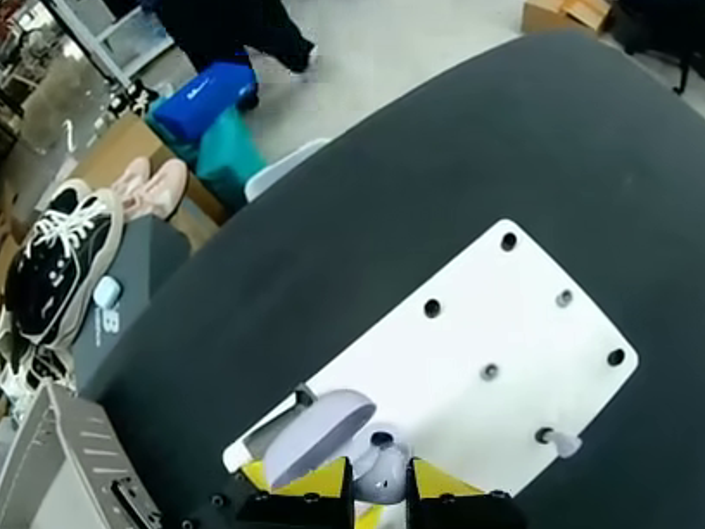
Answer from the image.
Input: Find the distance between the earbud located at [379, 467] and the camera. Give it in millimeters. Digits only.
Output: 102
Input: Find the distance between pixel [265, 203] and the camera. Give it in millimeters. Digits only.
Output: 346
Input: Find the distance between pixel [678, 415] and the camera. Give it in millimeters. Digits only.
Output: 183
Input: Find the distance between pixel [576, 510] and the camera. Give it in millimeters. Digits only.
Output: 179
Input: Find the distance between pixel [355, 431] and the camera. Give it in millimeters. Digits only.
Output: 108
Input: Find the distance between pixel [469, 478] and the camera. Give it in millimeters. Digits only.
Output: 203
